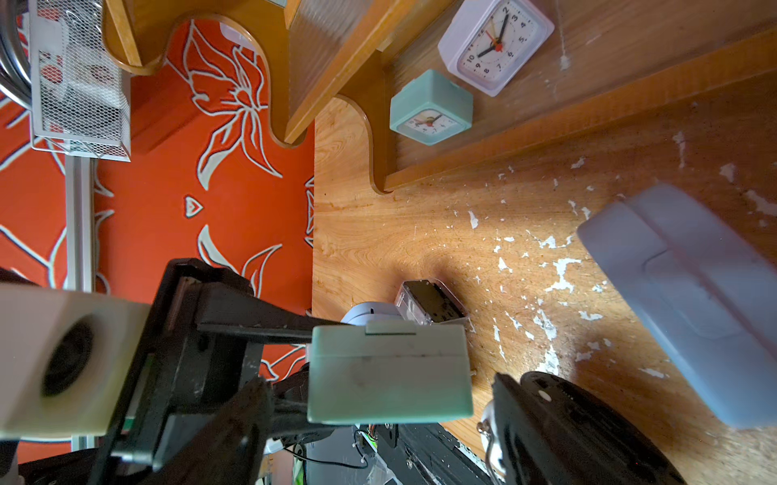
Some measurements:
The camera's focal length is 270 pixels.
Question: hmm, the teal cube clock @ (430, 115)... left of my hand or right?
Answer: My answer: right.

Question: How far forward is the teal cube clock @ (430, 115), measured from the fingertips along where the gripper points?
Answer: Estimated 20.8 cm.

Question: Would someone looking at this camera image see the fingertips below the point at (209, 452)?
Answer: No.

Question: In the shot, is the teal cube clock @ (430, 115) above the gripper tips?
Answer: Yes.

